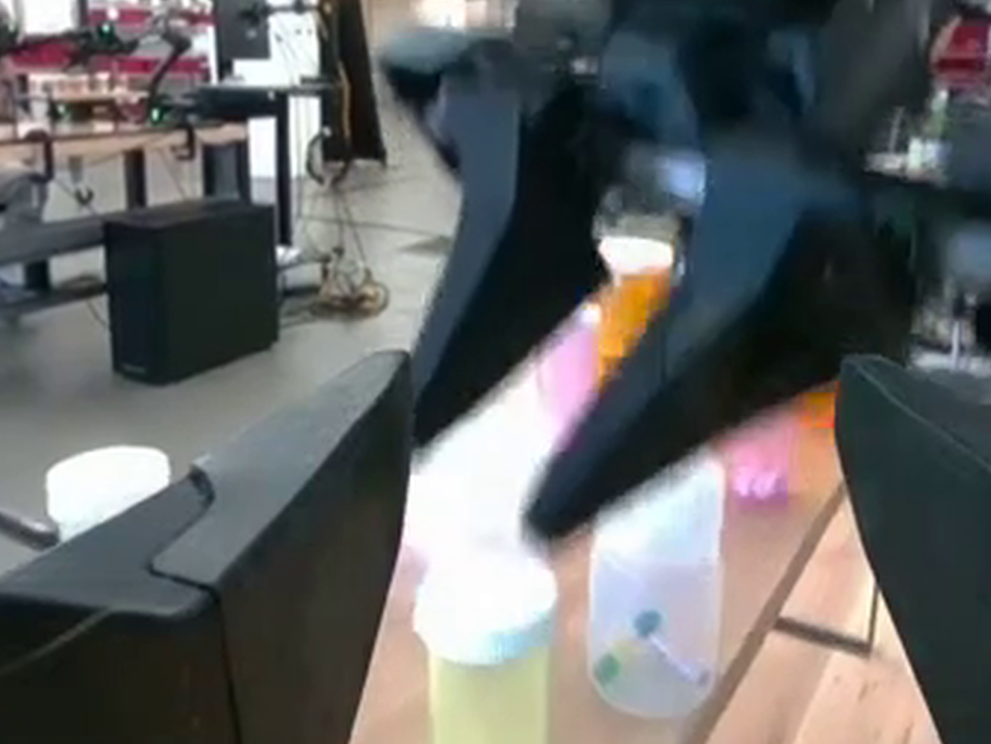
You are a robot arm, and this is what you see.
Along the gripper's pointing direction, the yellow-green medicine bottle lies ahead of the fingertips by 6 centimeters.
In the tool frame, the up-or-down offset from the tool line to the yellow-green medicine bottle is 8 centimeters down.
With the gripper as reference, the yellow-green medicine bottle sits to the left.
